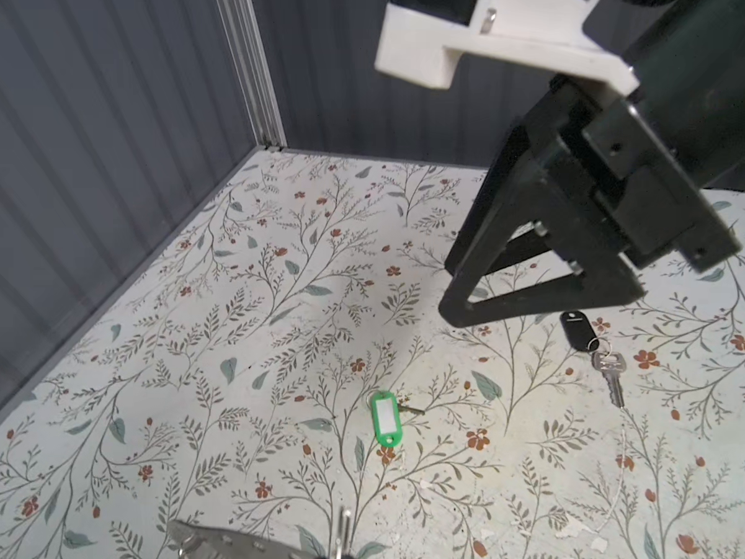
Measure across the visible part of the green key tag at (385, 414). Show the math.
Real size ≈ 4.8 cm
Opposite edges: (381, 391), (391, 447)
Size in the image = √((391 - 381)² + (447 - 391)²) = 57 px
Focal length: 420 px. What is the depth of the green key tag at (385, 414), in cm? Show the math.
Distance = focal length × real size / size in the image = 420 × 4.8 / 57 = 35.4 cm
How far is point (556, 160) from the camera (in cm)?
14.4
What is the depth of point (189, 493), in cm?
35.7
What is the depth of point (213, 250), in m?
0.563
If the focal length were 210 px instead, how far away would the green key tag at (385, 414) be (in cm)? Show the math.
Distance = focal length × real size / size in the image = 210 × 4.8 / 57 = 17.7 cm
